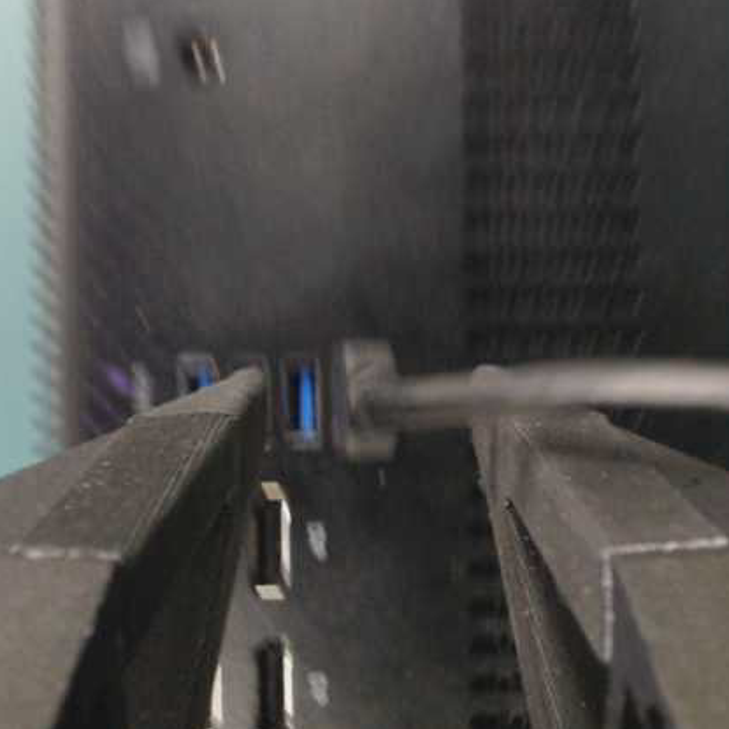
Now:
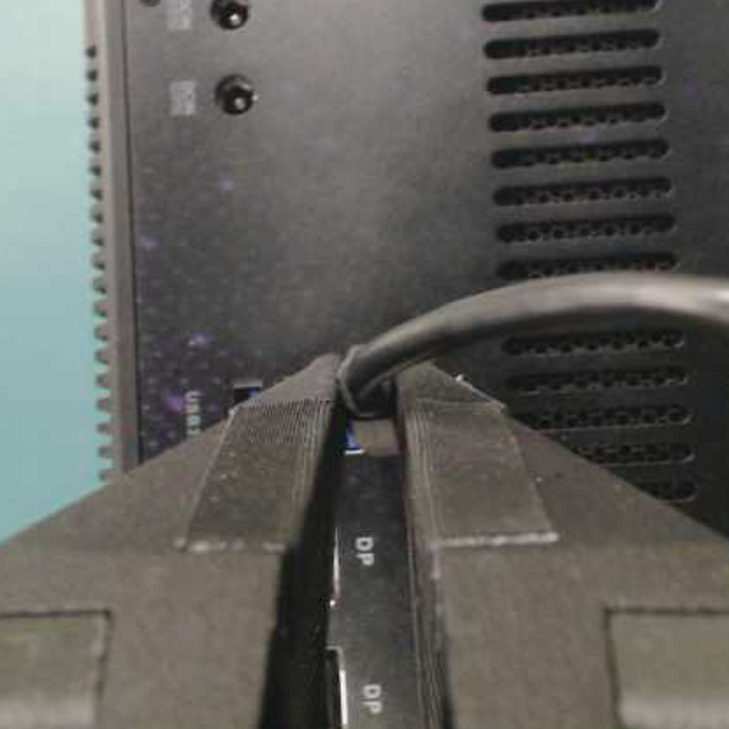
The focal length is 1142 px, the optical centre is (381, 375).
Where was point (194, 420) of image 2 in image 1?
[139, 394]
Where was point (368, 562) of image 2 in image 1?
[319, 554]
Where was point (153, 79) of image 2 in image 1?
[109, 40]
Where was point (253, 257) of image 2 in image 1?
[210, 234]
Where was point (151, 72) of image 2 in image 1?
[107, 32]
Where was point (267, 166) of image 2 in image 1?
[228, 139]
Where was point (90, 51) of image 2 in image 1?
[40, 4]
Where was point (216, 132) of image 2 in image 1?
[176, 106]
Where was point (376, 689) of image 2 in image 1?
[322, 678]
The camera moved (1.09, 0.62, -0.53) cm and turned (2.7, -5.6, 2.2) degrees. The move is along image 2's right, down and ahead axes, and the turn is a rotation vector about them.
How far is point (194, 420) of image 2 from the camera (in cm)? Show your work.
In image 1: (139, 394)
Lens distortion: small
Without the rotation = (139, 394) rotated by (-2.7, 5.6, -2.2) degrees = (255, 454)
Parallax in x = 255 − 194 = 61 px
Pixels from centre = 255 − 381 = -126 px
Depth = (focal length × move right − pixels from centre × move ahead) / parallax = (1142 × 1.09 − (-126) × (-0.53)) / 61 = (1244.78 − 66.78) / 61 = 1178 / 61 = 19.3 cm
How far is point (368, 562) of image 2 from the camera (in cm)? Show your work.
In image 1: (319, 554)
Lens distortion: small
Without the rotation = (319, 554) rotated by (-2.7, 5.6, -2.2) degrees = (439, 610)
Parallax in x = 439 − 368 = 71 px
Pixels from centre = 439 − 381 = 58 px
Depth = (focal length × move right − pixels from centre × move ahead) / parallax = (1142 × 1.09 − 58 × (-0.53)) / 71 = (1244.78 − (-30.74)) / 71 = 1275.52 / 71 = 18.0 cm
